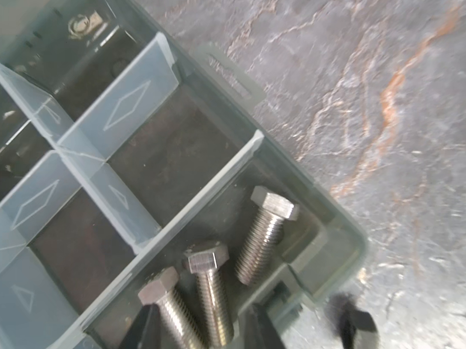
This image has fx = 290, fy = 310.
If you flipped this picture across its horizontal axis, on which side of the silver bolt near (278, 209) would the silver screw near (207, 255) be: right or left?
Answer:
left
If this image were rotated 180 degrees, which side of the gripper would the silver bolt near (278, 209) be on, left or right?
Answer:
left
